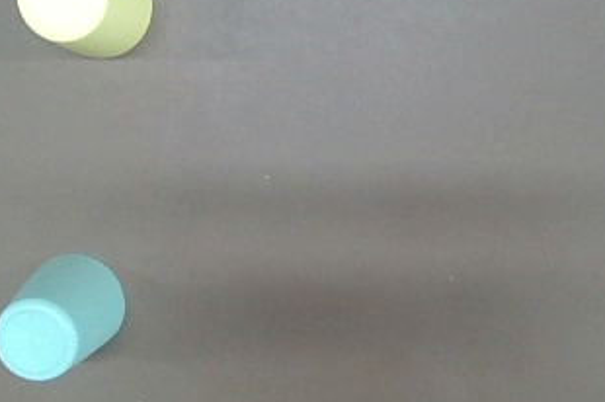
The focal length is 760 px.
- What's the span of the light blue cup at pixel (67, 313) along its longest direction (centimetres)? Round it.
- 10 centimeters
- I'm about to grab the light blue cup at pixel (67, 313). How wide is it (centimetres)? Round it.
- 6 centimeters
- From where this photo was taken, how far away is the light blue cup at pixel (67, 313) (centimetres)? Round it.
- 49 centimeters
